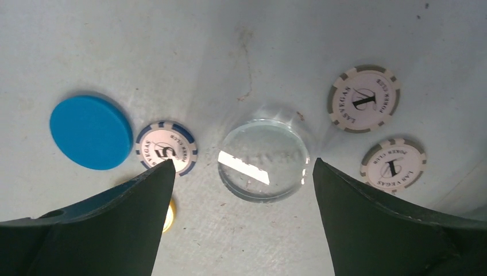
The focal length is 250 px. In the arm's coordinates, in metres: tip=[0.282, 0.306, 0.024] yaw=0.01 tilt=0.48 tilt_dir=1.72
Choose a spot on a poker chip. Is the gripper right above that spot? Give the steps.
Poker chip: at (167, 148)
Where the gripper would land: (244, 157)
Gap right in the picture ≈ -0.049 m
Gap up in the picture ≈ 0.005 m
Picture right, in the arm's axes = (cos(yaw), sin(yaw)) = (cos(0.01), sin(0.01)) = (1.000, 0.010)
Picture up, in the arm's axes = (-sin(yaw), cos(yaw)) = (-0.010, 1.000)
Move = gap right × picture right + gap up × picture up = -0.049 × (1.000, 0.010) + 0.005 × (-0.010, 1.000) = (-0.049, 0.005) m
New position = tip + move = (0.282, 0.306) + (-0.049, 0.005) = (0.233, 0.311) m
Distance to move = √((-0.049)² + 0.005²) = 0.049 m
Lined up (within 0.02 m)? 0.049 ≥ 0.02, so no
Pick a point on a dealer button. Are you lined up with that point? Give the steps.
Dealer button: at (264, 160)
Where the gripper would land: (244, 157)
Gap right in the picture ≈ 0.013 m
Gap up in the picture ≈ -0.002 m
Picture right, in the arm's axes = (cos(yaw), sin(yaw)) = (cos(0.01), sin(0.01)) = (1.000, 0.010)
Picture up, in the arm's axes = (-sin(yaw), cos(yaw)) = (-0.010, 1.000)
Move = gap right × picture right + gap up × picture up = 0.013 × (1.000, 0.010) + (-0.002) × (-0.010, 1.000) = (0.013, -0.002) m
New position = tip + move = (0.282, 0.306) + (0.013, -0.002) = (0.295, 0.304) m
Distance to move = √(0.013² + (-0.002)²) = 0.013 m
Lined up (within 0.02 m)? 0.013 < 0.02, so yes
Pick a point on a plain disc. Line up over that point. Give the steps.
Plain disc: at (91, 132)
Where the gripper would land: (244, 157)
Gap right in the picture ≈ -0.096 m
Gap up in the picture ≈ 0.016 m
Picture right, in the arm's axes = (cos(yaw), sin(yaw)) = (cos(0.01), sin(0.01)) = (1.000, 0.010)
Picture up, in the arm's axes = (-sin(yaw), cos(yaw)) = (-0.010, 1.000)
Move = gap right × picture right + gap up × picture up = -0.096 × (1.000, 0.010) + 0.016 × (-0.010, 1.000) = (-0.096, 0.015) m
New position = tip + move = (0.282, 0.306) + (-0.096, 0.015) = (0.186, 0.321) m
Distance to move = √((-0.096)² + 0.015²) = 0.097 m
Lined up already (within 0.02 m)? 0.097 ≥ 0.02, so no
